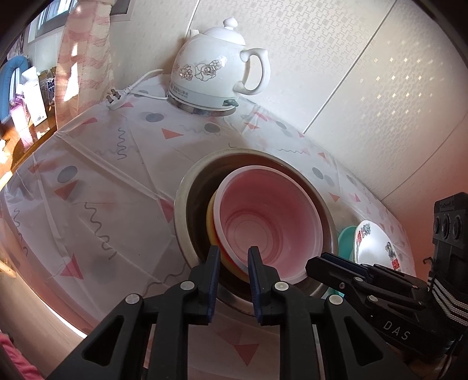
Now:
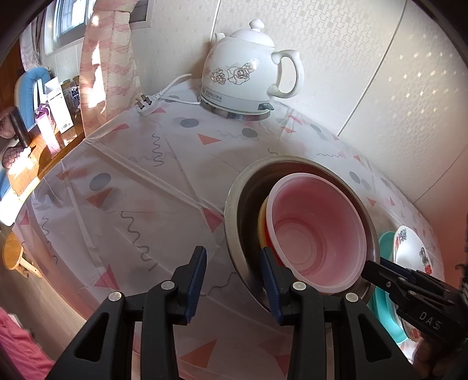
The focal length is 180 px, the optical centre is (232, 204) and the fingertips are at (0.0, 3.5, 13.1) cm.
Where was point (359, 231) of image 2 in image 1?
[315, 225]
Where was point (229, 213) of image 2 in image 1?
[179, 203]
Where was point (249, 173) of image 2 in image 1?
[202, 164]
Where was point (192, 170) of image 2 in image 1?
[152, 163]
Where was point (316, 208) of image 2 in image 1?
[270, 201]
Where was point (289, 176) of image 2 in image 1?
[243, 168]
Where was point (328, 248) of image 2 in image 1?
[284, 241]
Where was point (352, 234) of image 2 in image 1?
[308, 228]
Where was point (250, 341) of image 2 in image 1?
[208, 329]
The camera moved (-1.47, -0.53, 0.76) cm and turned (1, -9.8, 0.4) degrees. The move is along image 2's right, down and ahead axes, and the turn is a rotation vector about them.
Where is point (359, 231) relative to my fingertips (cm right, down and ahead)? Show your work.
Match in image 1: (315, 225)
Lens distortion: too large to triangulate
Depth by eye ≈ 15.1 cm
Right of the camera ≈ 13.1 cm
Down from the camera ≈ 2.8 cm
Offset = (right, down, depth) - fingertips = (13.1, 2.8, 15.1) - (0.0, 3.5, 13.1) = (13.1, -0.7, 2.0) cm
Would the fingertips close on that exact spot? no
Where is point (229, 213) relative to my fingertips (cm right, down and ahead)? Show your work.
Match in image 1: (179, 203)
Lens distortion: too large to triangulate
Depth by eye ≈ 13.3 cm
Right of the camera = (x - centre x) * depth / focal length = (229 - 232) * 13.3 / 180 = -0.2 cm
Down from the camera = (y - centre y) * depth / focal length = (213 - 204) * 13.3 / 180 = 0.7 cm
Offset = (right, down, depth) - fingertips = (-0.2, 0.7, 13.3) - (0.0, 3.5, 13.1) = (-0.2, -2.8, 0.2) cm
Would the fingertips close on that exact spot? no
